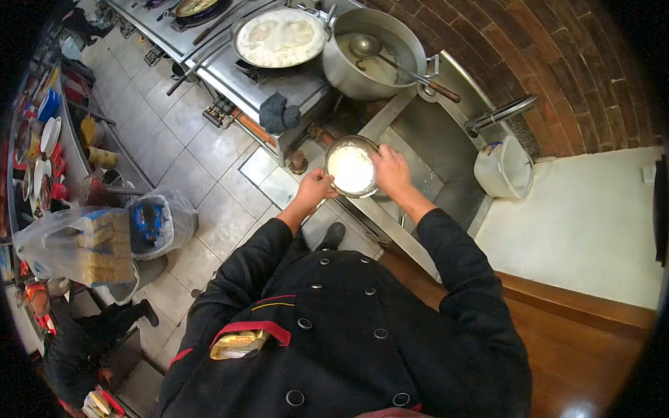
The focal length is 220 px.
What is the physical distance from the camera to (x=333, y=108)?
1.30 meters

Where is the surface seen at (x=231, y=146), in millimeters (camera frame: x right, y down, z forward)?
(-724, -443, 1391)

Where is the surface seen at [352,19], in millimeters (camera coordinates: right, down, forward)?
(66, -717, 604)

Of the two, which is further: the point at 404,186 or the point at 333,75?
the point at 333,75

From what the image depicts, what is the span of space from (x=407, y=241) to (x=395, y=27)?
790mm

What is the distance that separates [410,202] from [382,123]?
36.0cm

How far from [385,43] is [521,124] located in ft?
2.07

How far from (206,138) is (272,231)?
1.34 metres

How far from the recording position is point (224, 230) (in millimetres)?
1373

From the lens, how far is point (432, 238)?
1.314 ft

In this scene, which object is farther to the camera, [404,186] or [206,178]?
[206,178]

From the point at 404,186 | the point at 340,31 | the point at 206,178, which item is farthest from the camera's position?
the point at 206,178

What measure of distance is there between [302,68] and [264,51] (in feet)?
0.55

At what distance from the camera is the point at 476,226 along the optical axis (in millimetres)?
760

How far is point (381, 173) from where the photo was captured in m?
0.51

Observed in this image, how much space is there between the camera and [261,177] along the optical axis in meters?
1.44

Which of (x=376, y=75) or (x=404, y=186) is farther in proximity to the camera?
(x=376, y=75)

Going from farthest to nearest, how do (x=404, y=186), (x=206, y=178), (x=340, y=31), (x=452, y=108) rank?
(x=206, y=178) > (x=452, y=108) > (x=340, y=31) > (x=404, y=186)

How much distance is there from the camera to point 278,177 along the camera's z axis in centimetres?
146.5

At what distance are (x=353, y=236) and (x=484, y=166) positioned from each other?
101.4 cm

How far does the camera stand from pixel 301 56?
0.65 meters

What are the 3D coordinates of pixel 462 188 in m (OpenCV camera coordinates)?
(0.667, -0.109, 1.008)

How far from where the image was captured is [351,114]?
143.3cm
